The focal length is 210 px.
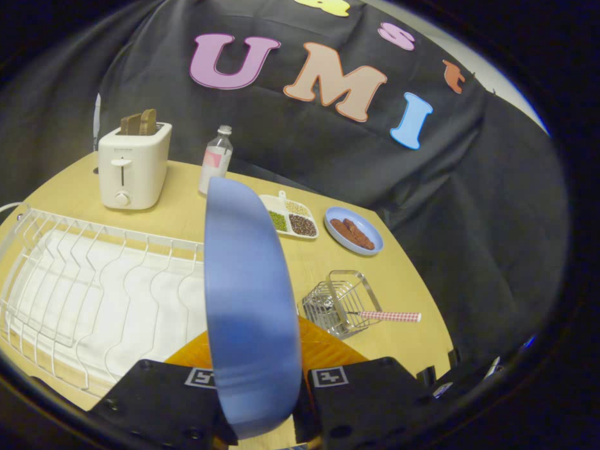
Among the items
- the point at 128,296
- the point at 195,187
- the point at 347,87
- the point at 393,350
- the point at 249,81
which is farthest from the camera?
the point at 347,87

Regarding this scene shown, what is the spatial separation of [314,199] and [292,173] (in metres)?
0.217

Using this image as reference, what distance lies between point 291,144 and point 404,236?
0.888 m

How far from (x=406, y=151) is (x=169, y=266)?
40.64 inches

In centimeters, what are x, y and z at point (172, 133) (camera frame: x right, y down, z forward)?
(-47.4, -42.4, 63.1)

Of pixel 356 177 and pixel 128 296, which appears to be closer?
pixel 128 296

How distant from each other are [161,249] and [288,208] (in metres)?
0.362

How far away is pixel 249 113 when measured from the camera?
66.4cm

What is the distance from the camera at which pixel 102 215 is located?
282 millimetres

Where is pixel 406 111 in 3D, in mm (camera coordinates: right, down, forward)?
(507, -581, 719)

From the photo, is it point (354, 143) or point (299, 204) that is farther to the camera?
point (354, 143)

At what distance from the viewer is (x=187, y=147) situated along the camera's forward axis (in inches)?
27.38

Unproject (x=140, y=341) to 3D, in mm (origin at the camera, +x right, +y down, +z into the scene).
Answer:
(-190, 167, 162)

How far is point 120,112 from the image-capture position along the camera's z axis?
45.9 centimetres

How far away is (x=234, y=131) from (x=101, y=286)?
2.419ft

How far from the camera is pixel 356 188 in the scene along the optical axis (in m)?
0.946

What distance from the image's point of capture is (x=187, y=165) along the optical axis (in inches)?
22.91

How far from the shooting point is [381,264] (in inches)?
23.07

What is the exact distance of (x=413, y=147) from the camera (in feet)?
2.739

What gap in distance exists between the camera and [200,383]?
1.87 inches

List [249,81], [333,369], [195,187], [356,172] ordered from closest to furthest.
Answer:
[333,369], [195,187], [249,81], [356,172]

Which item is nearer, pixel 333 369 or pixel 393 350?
pixel 333 369

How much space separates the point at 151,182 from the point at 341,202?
693mm
